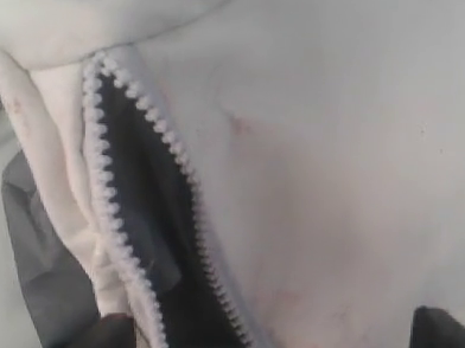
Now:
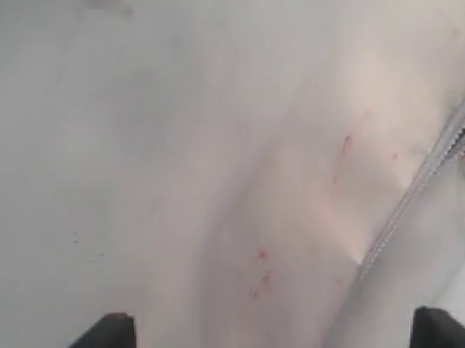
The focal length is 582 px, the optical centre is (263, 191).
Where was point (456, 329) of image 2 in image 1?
on the gripper
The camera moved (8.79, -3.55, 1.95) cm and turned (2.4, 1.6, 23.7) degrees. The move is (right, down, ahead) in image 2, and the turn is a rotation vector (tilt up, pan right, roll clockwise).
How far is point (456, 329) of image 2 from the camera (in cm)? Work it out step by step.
In image 1: it moves with the camera, so can't triangulate
Depth by eye ≈ 10.4 cm
